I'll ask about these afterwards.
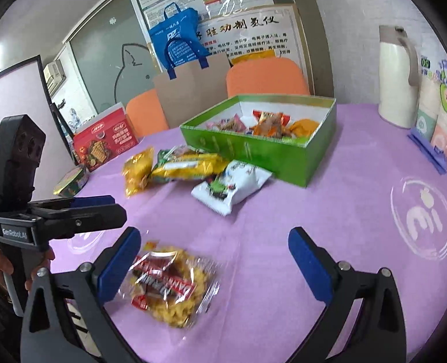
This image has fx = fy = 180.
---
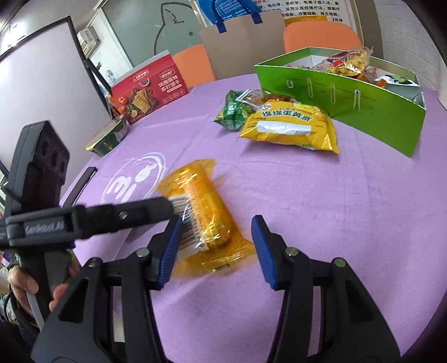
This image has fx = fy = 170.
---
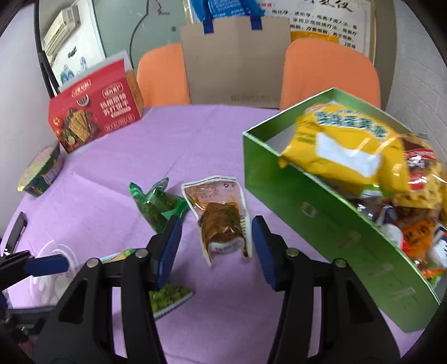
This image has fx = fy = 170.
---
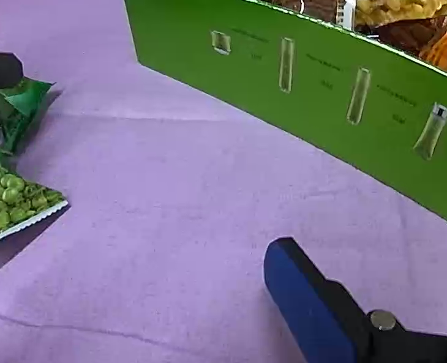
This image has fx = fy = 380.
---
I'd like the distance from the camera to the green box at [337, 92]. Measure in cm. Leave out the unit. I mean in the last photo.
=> 15.4
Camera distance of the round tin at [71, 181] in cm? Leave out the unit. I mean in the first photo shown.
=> 39.4
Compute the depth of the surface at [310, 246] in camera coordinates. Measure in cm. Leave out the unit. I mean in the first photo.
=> 8.4
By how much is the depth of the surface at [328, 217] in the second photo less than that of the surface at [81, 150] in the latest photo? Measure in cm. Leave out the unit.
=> 6.9
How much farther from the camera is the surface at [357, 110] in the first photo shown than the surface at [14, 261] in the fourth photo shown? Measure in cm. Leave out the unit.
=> 21.4
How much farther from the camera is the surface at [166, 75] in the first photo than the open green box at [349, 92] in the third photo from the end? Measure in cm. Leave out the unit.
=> 61.8
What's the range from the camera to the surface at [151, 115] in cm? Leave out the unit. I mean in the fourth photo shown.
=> 20.1
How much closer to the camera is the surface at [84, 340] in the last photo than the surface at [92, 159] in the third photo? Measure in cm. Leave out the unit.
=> 13.9
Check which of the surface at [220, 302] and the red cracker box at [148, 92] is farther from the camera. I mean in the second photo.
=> red cracker box at [148, 92]
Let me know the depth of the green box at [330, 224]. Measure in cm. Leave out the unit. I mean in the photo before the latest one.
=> 9.1
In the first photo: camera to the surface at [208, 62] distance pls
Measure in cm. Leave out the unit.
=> 70.7
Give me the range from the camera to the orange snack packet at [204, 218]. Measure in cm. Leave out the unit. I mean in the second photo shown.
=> 12.1
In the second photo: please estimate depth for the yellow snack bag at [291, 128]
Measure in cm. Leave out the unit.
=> 15.6
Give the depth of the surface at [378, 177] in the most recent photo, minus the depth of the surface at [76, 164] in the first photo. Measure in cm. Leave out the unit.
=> -52.0
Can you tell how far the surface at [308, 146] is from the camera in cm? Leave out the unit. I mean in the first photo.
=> 18.9
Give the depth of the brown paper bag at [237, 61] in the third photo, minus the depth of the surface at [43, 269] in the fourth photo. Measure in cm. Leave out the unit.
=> 37.1
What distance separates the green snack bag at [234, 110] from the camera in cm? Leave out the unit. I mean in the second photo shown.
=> 22.8
